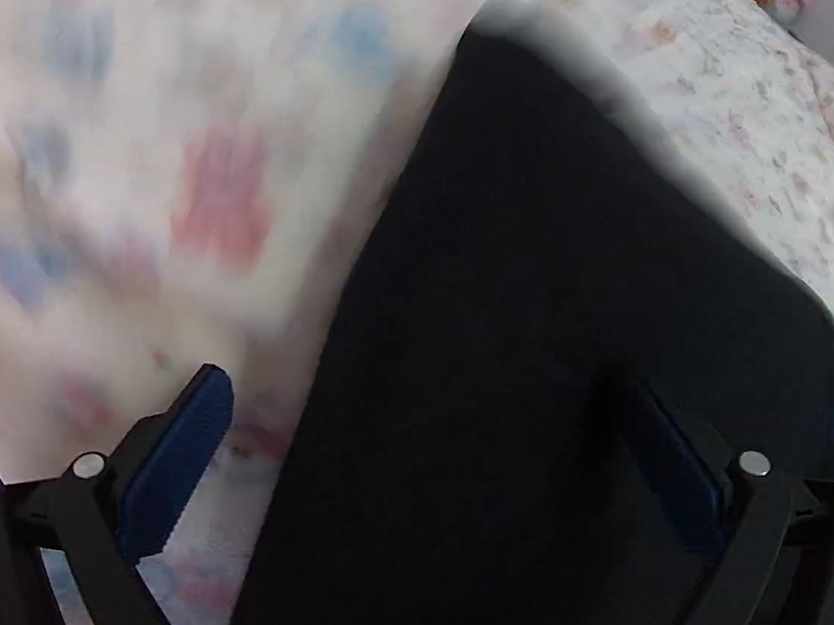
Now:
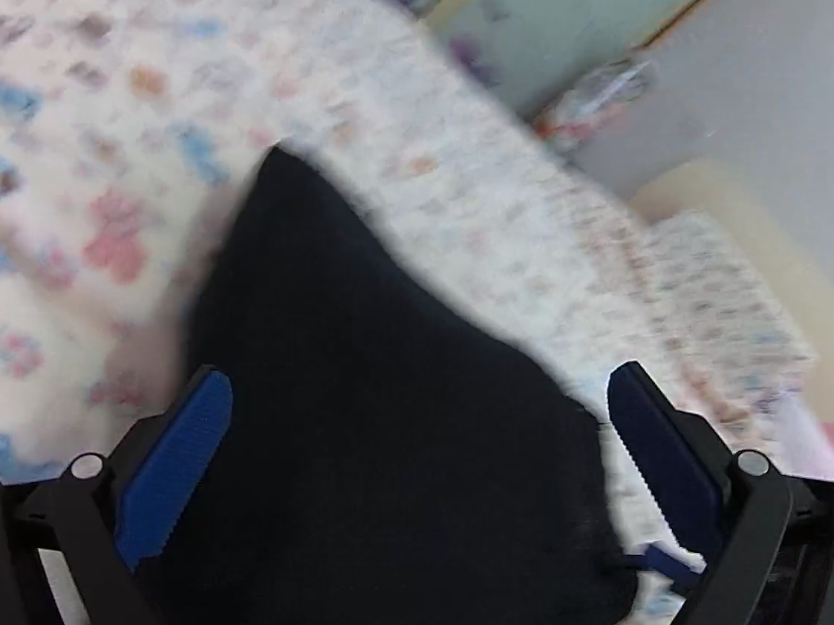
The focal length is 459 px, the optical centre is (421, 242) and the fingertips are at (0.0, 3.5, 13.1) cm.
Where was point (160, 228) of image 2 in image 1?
[306, 165]
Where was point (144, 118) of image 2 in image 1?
[276, 20]
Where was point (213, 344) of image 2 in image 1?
[375, 333]
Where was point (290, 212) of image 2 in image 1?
[496, 117]
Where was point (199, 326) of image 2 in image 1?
[353, 307]
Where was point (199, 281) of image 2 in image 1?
[364, 238]
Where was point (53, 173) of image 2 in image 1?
[139, 123]
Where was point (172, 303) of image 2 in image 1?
[325, 279]
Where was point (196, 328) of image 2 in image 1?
[349, 310]
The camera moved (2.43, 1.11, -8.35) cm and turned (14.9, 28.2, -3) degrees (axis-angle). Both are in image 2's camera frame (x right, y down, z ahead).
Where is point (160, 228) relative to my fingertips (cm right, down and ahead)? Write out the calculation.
In image 1: (306, 165)
Lens distortion: too large to triangulate
Depth by eye ≈ 19.7 cm
Right of the camera ≈ -12.7 cm
Down from the camera ≈ -0.7 cm
From the fingertips = (right, down, depth) - fingertips = (-12.7, -0.7, 19.7) - (0.0, 3.5, 13.1) = (-12.7, -4.2, 6.6) cm
Is that point where the fingertips would close? no
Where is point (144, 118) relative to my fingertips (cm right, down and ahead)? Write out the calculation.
In image 1: (276, 20)
Lens distortion: too large to triangulate
Depth by eye ≈ 23.3 cm
Right of the camera ≈ -16.8 cm
Down from the camera ≈ -7.5 cm
From the fingertips = (right, down, depth) - fingertips = (-16.8, -7.5, 23.3) - (0.0, 3.5, 13.1) = (-16.8, -11.0, 10.2) cm
Is that point where the fingertips would close? no
